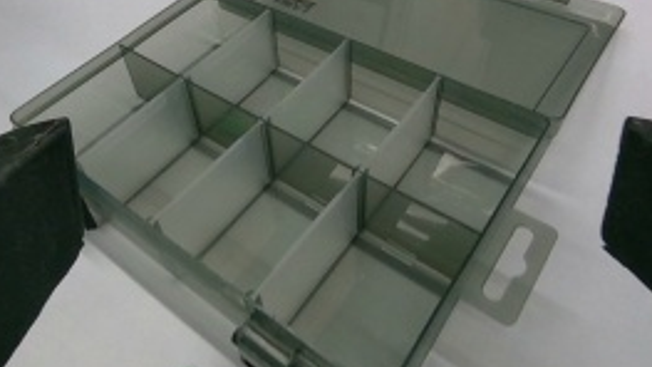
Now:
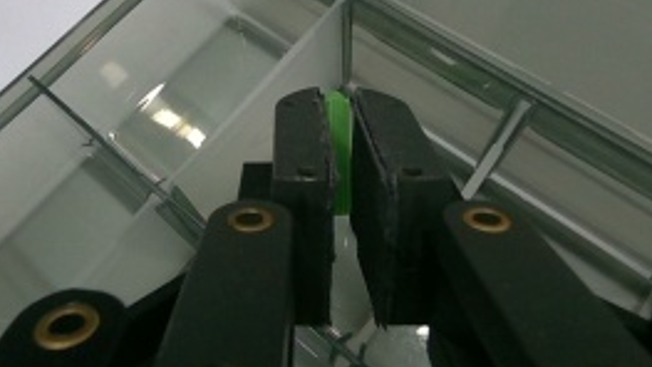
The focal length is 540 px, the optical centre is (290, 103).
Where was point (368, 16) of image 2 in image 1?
[281, 18]
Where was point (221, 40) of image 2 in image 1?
[212, 53]
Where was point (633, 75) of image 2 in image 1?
[424, 58]
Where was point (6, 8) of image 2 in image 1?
[90, 44]
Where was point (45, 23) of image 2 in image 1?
hidden
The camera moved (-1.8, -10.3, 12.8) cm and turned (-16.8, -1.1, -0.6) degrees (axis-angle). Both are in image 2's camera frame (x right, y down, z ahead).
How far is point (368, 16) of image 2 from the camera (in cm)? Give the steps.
Match in image 1: (281, 18)
Lens distortion: small
Without the rotation = (281, 18) rotated by (16.8, 1.1, 0.6) degrees = (293, -157)
Parallax in y = -157 - 16 = -173 px
Pixels from centre = -157 - 103 = -260 px
Depth = (focal length * move down - pixels from centre * move ahead) / parallax = (540 * (-10.3) - (-260) * 12.8) / (-173) = (-5562 - (-3328)) / (-173) = -2234 / (-173) = 12.9 cm
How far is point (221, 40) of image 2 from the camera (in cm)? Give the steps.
Match in image 1: (212, 53)
Lens distortion: small
Without the rotation = (212, 53) rotated by (16.8, 1.1, 0.6) degrees = (219, -117)
Parallax in y = -117 - 40 = -157 px
Pixels from centre = -117 - 103 = -220 px
Depth = (focal length * move down - pixels from centre * move ahead) / parallax = (540 * (-10.3) - (-220) * 12.8) / (-157) = (-5562 - (-2816)) / (-157) = -2746 / (-157) = 17.5 cm
